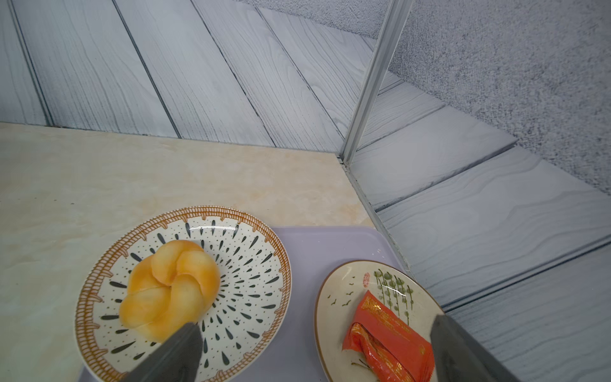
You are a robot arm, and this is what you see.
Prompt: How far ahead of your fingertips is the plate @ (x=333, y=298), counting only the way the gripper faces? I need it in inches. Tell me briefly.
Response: Something like 5.1 inches.

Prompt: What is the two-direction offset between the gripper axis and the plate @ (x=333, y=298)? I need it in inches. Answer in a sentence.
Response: You'd move 1.3 inches right and 5.1 inches down.

